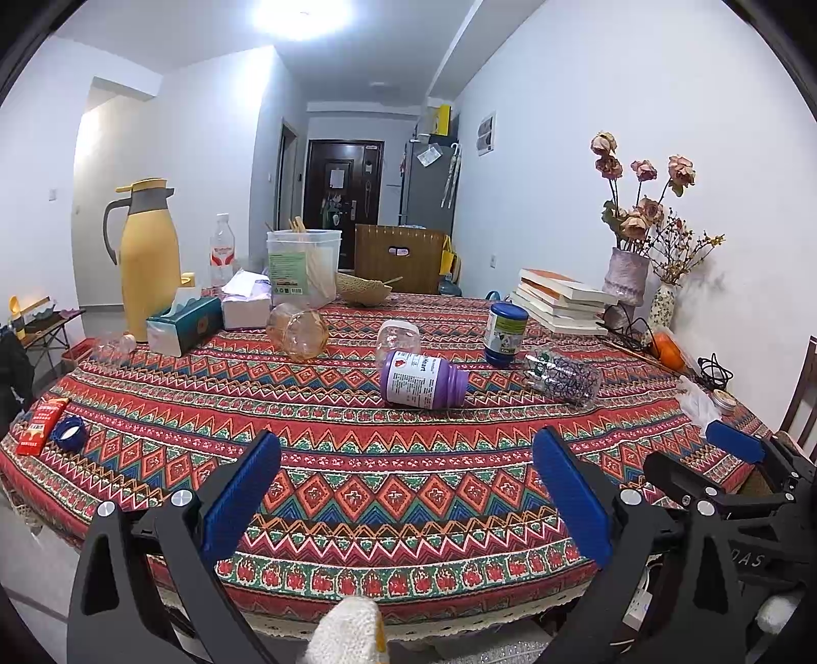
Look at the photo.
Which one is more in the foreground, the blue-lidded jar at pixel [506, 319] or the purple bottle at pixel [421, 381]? The purple bottle.
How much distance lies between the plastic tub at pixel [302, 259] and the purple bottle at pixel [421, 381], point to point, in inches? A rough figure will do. About 18 inches.
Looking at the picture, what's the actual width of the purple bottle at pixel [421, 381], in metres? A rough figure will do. About 0.06 metres.
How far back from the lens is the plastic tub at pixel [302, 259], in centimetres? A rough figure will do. About 66 centimetres.
